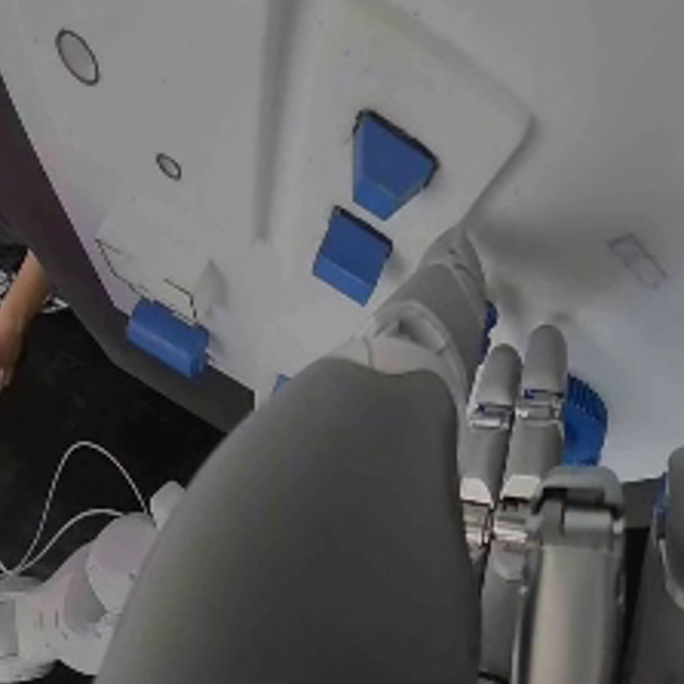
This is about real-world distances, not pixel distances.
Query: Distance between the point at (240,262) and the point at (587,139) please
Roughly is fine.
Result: 7 inches
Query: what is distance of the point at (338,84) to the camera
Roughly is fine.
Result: 4 inches
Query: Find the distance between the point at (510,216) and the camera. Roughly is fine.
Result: 5 inches
